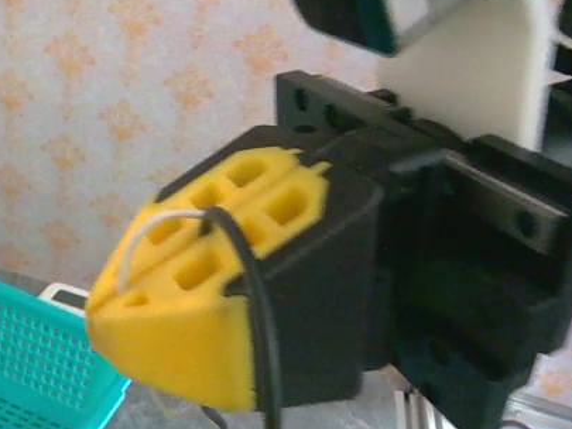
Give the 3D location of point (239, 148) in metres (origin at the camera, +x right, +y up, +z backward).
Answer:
(-0.012, 0.017, -0.146)

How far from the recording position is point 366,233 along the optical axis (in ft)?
0.38

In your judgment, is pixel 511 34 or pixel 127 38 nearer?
pixel 511 34

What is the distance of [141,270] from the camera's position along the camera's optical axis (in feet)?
0.41

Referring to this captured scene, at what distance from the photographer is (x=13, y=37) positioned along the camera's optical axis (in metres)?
0.63

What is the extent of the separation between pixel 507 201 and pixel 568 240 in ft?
0.05

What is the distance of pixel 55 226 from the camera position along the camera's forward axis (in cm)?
74.2

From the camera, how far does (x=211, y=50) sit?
2.027 ft

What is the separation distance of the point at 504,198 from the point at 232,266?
0.06m

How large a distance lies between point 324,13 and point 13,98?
0.63 m

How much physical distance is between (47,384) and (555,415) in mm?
646

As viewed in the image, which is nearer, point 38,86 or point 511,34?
point 511,34

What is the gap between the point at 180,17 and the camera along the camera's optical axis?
1.988 ft

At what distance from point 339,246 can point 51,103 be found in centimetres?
63.7

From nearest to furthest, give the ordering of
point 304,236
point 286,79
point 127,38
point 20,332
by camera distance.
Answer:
1. point 304,236
2. point 286,79
3. point 20,332
4. point 127,38

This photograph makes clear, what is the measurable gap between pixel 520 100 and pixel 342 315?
6.2 cm

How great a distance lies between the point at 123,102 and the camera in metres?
0.65

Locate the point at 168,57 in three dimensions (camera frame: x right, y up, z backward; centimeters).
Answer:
(-13.1, 17.4, -62.5)

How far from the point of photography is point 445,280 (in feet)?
0.44

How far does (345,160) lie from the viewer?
0.13 metres

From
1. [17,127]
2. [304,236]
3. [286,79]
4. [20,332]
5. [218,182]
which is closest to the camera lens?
[304,236]

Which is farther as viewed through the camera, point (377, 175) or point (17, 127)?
point (17, 127)

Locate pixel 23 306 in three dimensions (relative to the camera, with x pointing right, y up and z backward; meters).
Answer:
(-0.256, -0.090, -0.518)
